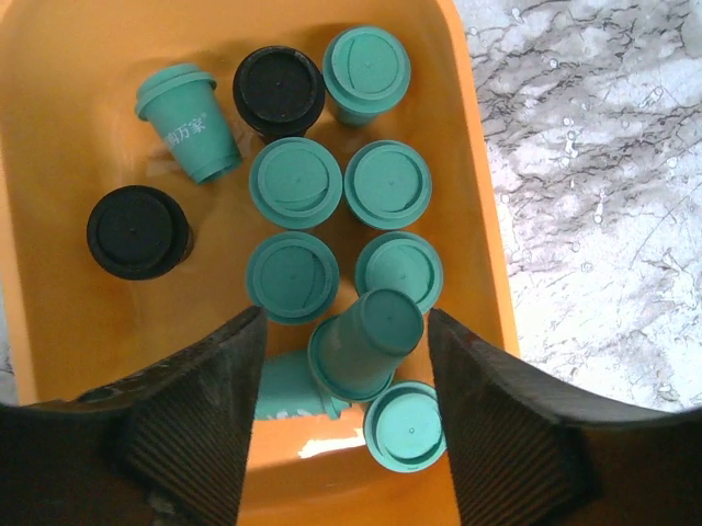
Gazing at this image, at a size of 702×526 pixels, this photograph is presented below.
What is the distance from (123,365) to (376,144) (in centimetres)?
14.3

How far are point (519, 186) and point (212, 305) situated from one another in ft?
0.545

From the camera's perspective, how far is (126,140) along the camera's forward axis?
0.640ft

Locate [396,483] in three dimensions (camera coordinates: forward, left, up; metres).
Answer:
(0.199, -0.021, -0.102)

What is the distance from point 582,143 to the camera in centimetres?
23.1

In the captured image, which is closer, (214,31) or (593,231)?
(214,31)

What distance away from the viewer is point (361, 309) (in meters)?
0.140

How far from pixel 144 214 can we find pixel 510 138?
0.181 metres

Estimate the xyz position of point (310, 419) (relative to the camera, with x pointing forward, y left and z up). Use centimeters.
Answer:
(20.3, 1.9, -7.3)

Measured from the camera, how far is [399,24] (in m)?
0.172

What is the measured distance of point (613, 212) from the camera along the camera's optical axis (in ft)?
0.760

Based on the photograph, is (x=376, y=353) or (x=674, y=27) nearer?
(x=376, y=353)

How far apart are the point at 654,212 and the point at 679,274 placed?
1.48 inches

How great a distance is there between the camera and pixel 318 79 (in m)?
0.169

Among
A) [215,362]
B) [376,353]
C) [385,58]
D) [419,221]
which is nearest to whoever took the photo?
[215,362]

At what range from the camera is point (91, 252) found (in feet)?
0.516

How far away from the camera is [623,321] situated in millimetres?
230

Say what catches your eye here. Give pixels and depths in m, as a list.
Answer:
- storage basket (66, 66): 0.166 m
- table (592, 164): 0.231 m
- coffee capsules (294, 182): 0.164 m
